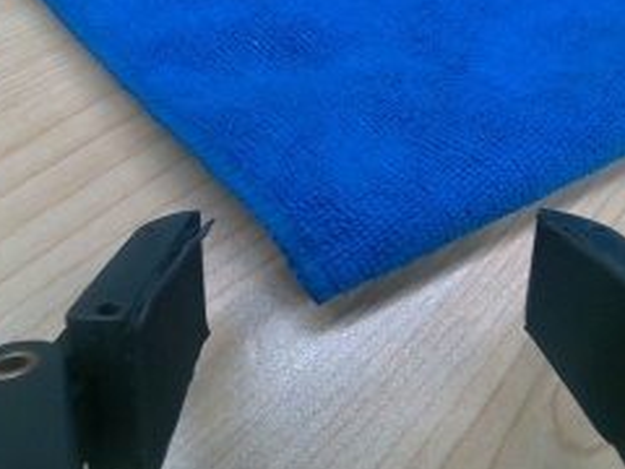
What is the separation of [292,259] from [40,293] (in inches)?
2.25

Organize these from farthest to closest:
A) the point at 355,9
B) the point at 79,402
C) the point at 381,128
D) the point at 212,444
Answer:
the point at 355,9, the point at 381,128, the point at 212,444, the point at 79,402

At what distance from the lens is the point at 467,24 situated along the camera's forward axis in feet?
0.509

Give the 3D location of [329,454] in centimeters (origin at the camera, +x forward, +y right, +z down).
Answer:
(11.0, 0.3, 4.2)

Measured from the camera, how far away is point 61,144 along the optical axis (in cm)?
14.2

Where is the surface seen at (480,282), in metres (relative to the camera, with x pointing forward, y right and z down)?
(0.126, 0.037, 0.011)

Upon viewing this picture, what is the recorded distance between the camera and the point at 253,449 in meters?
0.110

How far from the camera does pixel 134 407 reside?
0.068m

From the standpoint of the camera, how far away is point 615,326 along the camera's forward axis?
74mm

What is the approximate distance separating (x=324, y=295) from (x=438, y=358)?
2.8cm

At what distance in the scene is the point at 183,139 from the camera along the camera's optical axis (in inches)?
5.24

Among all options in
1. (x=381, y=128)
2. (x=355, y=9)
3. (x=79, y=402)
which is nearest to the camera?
(x=79, y=402)

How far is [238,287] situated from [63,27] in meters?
0.098

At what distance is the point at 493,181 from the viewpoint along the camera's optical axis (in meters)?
0.126

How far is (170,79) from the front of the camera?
0.478 ft

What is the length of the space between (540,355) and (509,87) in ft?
0.219

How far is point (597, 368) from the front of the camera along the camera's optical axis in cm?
7.9

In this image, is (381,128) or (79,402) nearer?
(79,402)

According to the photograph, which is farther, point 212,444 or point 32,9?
point 32,9

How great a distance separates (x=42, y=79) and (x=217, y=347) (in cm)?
9.1

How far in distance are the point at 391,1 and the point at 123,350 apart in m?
0.132

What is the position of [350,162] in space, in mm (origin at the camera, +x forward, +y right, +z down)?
(128, 8, -16)

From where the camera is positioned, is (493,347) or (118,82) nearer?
(493,347)
